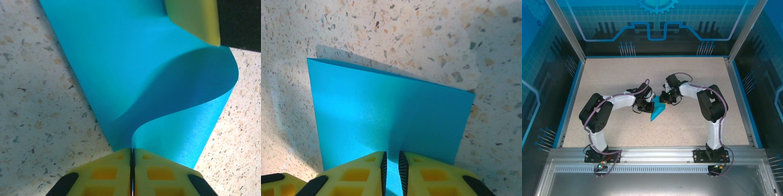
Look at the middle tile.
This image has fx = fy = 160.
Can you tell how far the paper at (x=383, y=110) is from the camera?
Maybe 8.6 cm.
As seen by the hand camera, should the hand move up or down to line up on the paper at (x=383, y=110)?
Up.
